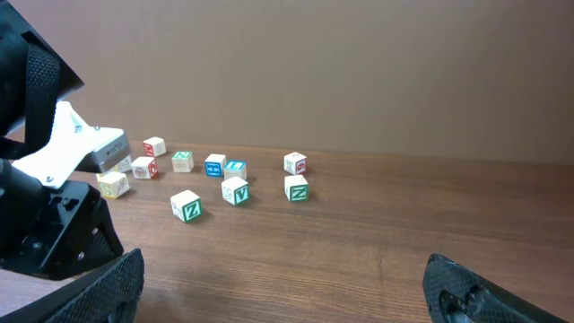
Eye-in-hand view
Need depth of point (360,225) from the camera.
40.8 cm or so.
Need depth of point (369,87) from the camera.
56.7 cm or so.
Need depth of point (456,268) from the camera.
7.9 cm or so.
